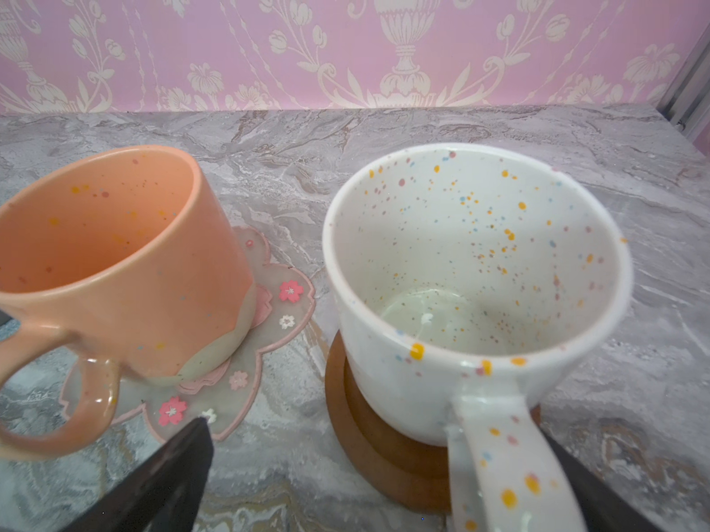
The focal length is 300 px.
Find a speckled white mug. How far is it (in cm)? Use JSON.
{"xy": [478, 259], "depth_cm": 14.0}
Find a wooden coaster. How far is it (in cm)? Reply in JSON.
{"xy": [403, 466], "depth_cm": 13.6}
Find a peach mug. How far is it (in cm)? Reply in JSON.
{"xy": [108, 255], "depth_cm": 17.3}
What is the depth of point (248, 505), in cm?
13.9
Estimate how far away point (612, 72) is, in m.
0.354
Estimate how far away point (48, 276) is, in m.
0.143
